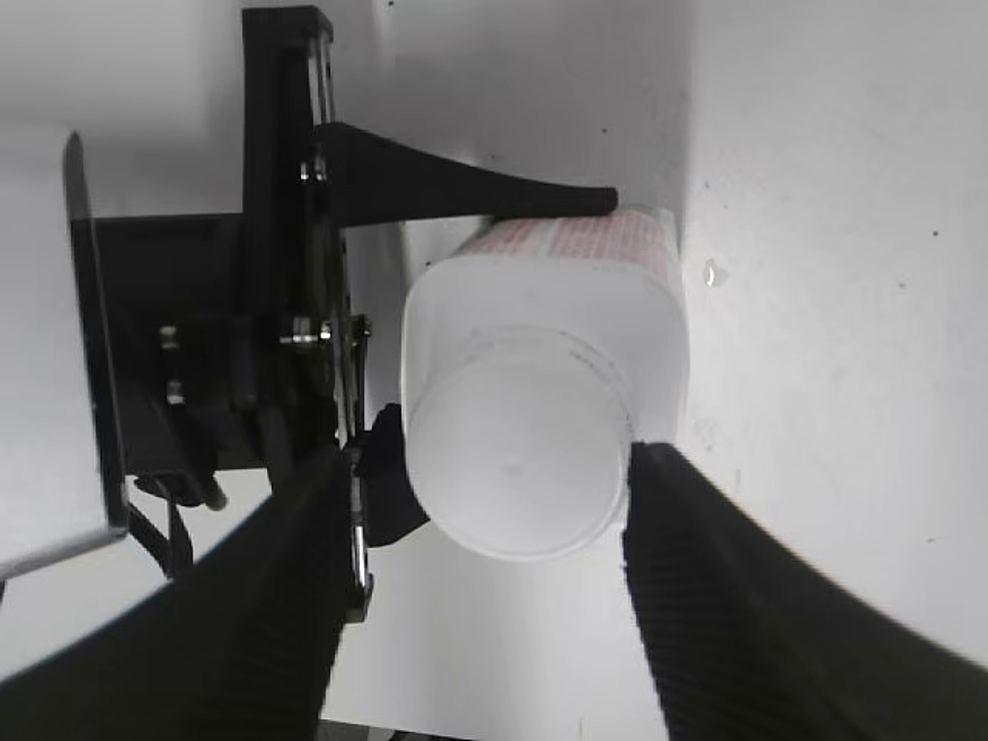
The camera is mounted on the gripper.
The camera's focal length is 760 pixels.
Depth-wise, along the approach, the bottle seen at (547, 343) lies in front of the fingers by 0.015 meters.
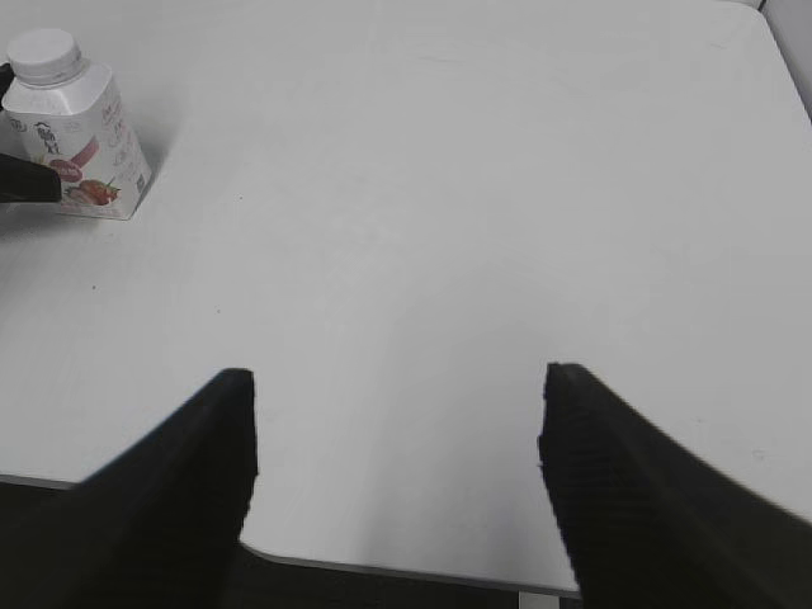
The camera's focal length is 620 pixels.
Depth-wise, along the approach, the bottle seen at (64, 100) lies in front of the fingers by 0.295 meters.
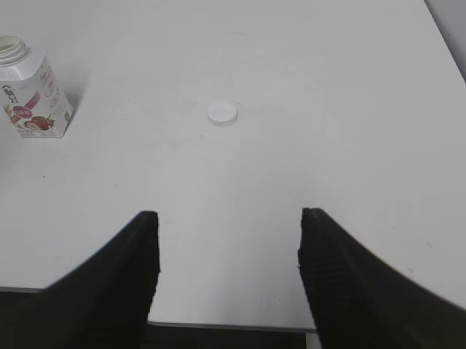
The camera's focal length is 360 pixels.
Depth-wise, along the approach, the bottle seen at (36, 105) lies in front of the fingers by 0.304 meters.
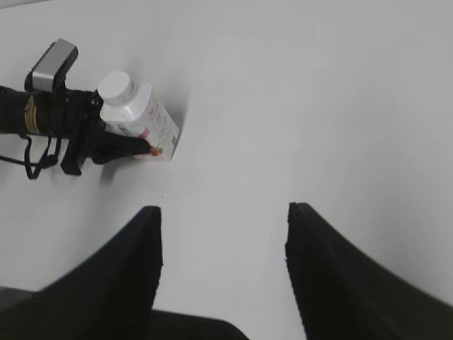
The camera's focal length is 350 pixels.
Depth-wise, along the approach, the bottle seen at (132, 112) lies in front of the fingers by 0.285 meters.
